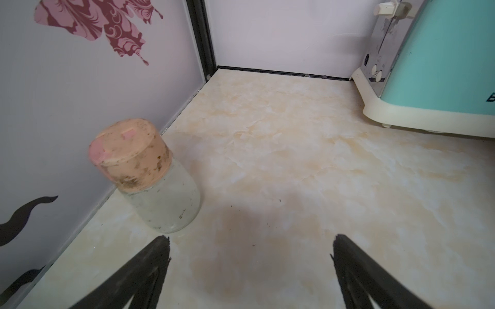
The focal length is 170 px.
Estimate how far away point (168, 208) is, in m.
0.160
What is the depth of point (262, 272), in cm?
15.8
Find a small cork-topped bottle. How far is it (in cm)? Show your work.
Pixel: (150, 174)
Opposite edges: (110, 126), (184, 227)
Size in the image = sqrt((184 - 110)^2 + (227 - 126)^2) = 125 px
Physical size ≈ 11.2 cm
Distance = focal length * physical size / size in the image = 170 * 11.2 / 125 = 15.2 cm
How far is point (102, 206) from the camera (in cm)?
20.3
